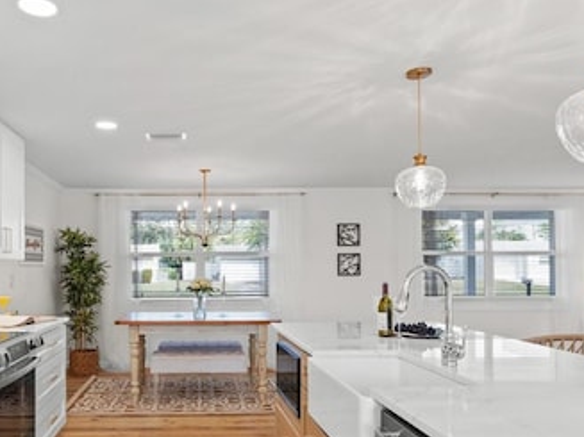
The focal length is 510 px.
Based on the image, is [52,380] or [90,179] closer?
[52,380]

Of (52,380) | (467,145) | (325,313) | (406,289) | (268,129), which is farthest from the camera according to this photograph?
(325,313)

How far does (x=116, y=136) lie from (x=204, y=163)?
1.22 m

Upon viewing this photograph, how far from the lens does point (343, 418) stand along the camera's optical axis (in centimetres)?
169

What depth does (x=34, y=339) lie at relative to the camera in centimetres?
286

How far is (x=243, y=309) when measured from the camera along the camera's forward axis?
6.72m

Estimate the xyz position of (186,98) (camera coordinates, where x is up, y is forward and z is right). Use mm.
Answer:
(732, 3192, -672)

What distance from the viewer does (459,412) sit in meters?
1.33

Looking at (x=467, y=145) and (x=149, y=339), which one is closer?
(x=467, y=145)

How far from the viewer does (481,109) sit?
3.82 m

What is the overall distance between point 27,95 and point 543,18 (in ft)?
8.76

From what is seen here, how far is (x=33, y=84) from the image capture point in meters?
2.79

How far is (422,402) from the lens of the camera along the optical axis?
1424 mm

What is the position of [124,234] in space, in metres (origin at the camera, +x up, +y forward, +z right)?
(-0.21, 6.41, -2.20)

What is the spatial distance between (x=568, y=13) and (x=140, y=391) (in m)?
4.46

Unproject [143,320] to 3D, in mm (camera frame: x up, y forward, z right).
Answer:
(-975, 4672, -1424)

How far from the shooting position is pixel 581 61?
304cm

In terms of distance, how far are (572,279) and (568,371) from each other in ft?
21.0

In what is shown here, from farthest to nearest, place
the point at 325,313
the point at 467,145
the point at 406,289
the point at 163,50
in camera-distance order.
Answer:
the point at 325,313, the point at 467,145, the point at 163,50, the point at 406,289

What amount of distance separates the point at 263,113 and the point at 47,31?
165 centimetres

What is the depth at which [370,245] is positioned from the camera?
711 cm

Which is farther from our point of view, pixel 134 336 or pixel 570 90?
pixel 134 336

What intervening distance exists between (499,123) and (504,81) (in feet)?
3.21
